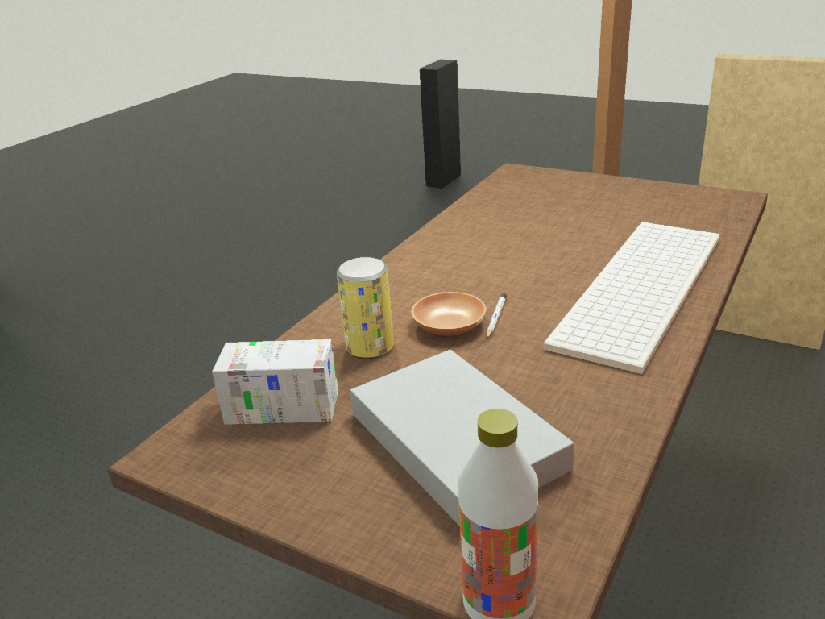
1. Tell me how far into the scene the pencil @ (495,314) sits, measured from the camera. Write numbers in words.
forty-two inches
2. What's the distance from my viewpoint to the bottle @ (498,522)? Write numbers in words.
twenty-two inches
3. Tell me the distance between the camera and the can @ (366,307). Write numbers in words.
thirty-eight inches
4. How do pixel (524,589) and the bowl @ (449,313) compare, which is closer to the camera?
pixel (524,589)
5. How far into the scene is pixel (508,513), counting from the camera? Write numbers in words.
twenty-two inches
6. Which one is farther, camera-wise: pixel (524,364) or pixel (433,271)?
pixel (433,271)
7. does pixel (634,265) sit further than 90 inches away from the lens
no
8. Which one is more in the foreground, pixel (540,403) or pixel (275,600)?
pixel (540,403)
